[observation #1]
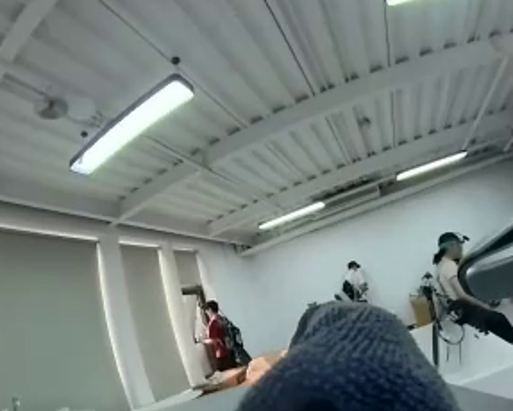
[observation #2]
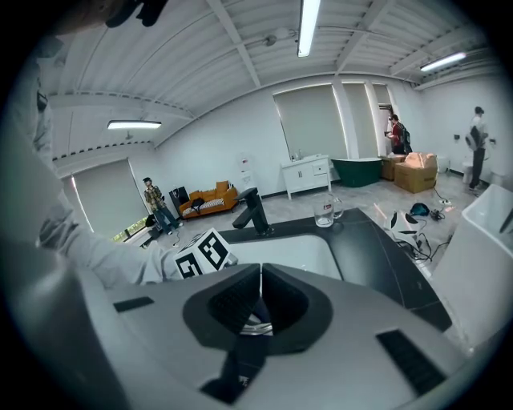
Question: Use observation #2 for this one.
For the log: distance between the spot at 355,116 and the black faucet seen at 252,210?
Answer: about 358 centimetres

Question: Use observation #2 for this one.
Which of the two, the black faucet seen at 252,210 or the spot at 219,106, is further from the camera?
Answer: the spot at 219,106

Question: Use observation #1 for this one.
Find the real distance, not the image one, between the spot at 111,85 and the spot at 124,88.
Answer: about 9 centimetres

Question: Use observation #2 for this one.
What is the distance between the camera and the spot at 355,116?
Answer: about 208 centimetres

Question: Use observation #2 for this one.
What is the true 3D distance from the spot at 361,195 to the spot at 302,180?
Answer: about 123 centimetres

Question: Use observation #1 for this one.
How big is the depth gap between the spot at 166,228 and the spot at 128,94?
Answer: about 191 centimetres

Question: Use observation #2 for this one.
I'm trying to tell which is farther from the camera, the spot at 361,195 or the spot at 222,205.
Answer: the spot at 222,205

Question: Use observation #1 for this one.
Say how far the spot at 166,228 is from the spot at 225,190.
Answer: about 99 centimetres

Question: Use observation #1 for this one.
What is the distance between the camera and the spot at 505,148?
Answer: about 309 centimetres

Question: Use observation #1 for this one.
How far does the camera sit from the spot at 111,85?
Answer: about 179 centimetres

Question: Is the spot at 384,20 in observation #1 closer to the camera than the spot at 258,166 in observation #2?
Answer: yes

